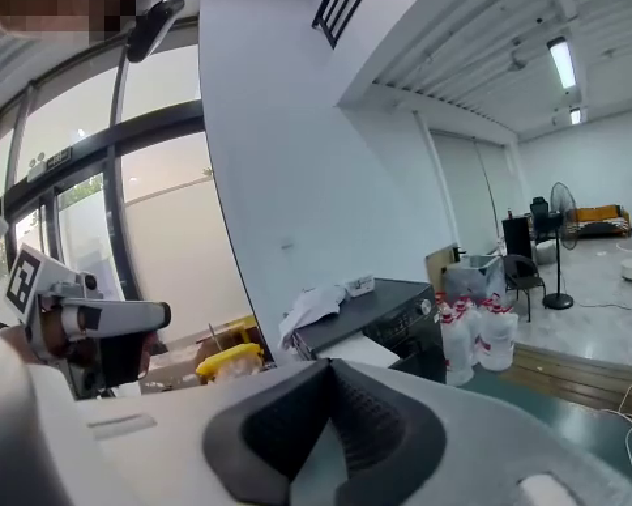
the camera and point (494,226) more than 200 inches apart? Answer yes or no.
no

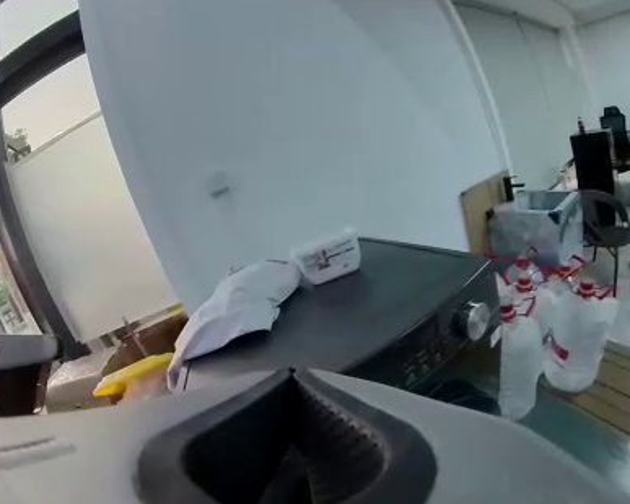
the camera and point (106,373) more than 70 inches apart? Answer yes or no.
no

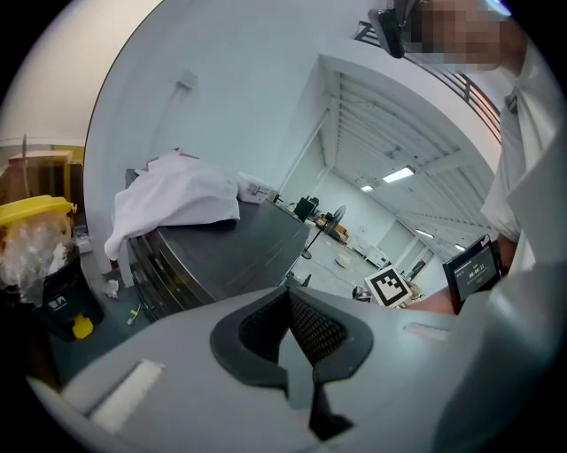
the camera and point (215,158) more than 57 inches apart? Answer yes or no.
no

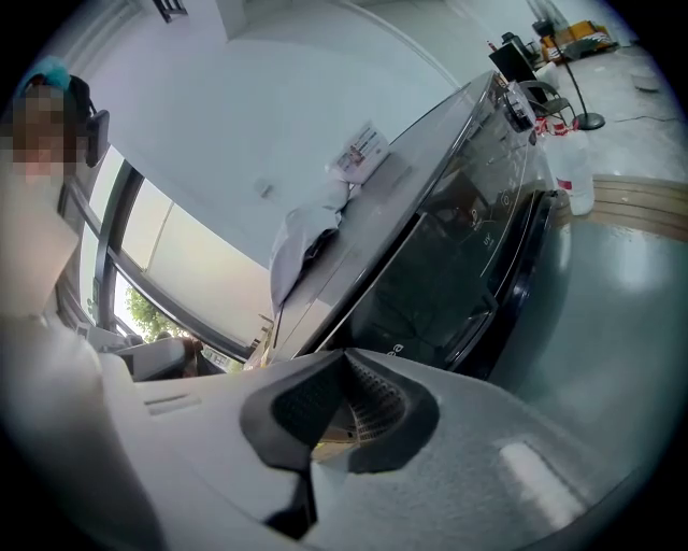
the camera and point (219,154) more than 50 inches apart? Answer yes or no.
no

